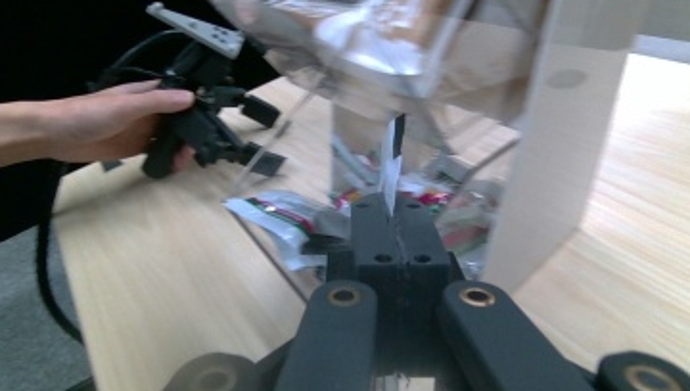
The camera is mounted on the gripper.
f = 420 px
What's the distance from my viewpoint to the spot at <163, 271>?
=> The spot at <163, 271> sits 0.328 m from the camera.
Tell me the distance between the camera and the spot at <43, 85>.
=> From the lens, the spot at <43, 85> is about 0.948 m away.
The spot at <574, 73> — depth?
=> Seen from the camera, the spot at <574, 73> lies at a depth of 0.185 m.
which one is more distant the spot at <625, 27> or the spot at <211, 299>
=> For the spot at <625, 27> versus the spot at <211, 299>, the deeper object is the spot at <211, 299>.
